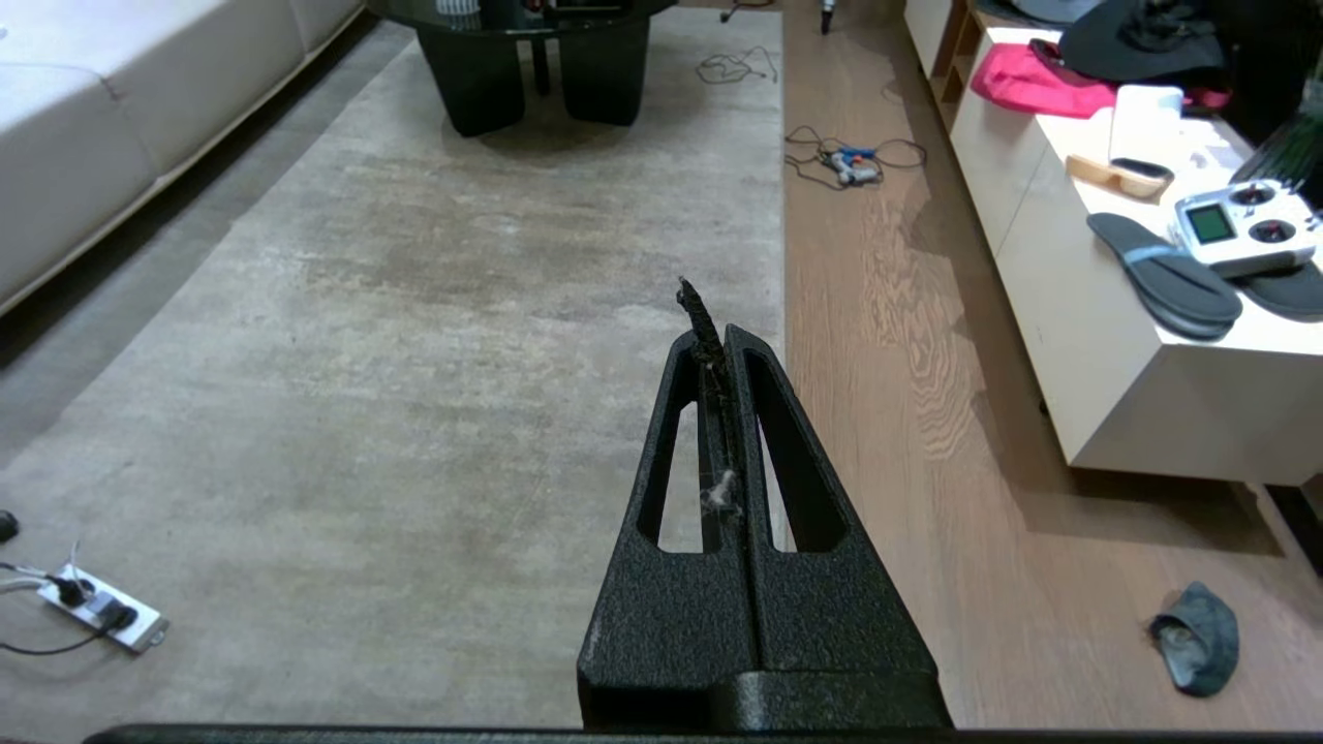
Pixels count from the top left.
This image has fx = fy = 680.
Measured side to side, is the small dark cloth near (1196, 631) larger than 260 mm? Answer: no
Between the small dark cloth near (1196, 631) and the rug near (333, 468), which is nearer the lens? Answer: the small dark cloth
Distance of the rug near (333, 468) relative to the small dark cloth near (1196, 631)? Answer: 56.6 in
